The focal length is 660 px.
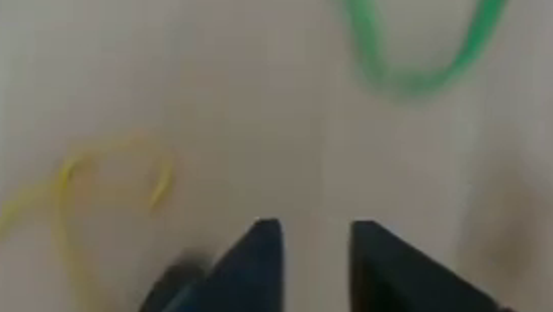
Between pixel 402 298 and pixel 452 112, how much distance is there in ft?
0.435

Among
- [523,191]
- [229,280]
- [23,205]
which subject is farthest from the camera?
[523,191]

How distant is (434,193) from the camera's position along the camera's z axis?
0.663 feet

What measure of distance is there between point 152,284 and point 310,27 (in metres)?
0.089

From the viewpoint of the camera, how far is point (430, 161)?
0.201 meters

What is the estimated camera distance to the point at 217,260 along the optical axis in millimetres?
194

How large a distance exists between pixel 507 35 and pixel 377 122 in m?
0.048

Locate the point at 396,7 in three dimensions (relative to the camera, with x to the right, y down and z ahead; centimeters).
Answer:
(3.5, -4.4, 19.6)

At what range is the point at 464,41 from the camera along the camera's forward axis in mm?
200

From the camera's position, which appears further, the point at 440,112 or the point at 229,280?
the point at 440,112

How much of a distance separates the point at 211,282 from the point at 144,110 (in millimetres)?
116

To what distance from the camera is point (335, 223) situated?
0.199 meters

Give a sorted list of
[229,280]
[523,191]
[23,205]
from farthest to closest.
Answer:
[523,191] > [23,205] > [229,280]

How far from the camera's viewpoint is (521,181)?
206 millimetres

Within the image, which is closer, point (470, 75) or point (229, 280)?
point (229, 280)

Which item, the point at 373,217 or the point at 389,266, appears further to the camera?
the point at 373,217

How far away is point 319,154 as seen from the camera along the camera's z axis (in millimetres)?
196

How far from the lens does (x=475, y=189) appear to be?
20.4cm

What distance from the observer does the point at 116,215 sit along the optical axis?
0.189m

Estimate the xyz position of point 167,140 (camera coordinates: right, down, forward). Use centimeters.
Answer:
(-3.2, -0.4, 19.0)

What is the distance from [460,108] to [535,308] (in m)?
0.067

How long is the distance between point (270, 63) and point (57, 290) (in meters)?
0.091

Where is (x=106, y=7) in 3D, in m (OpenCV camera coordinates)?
(-0.049, -0.043, 0.185)
